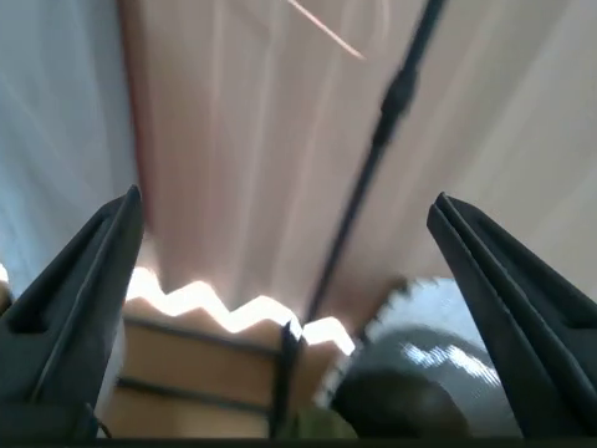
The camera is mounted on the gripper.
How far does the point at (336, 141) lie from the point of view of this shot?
77.6 centimeters
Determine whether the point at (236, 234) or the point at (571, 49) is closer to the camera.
The point at (571, 49)
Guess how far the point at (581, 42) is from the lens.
66.1 centimeters
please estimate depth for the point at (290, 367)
103.1 centimeters
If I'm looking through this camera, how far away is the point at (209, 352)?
101.2 centimeters
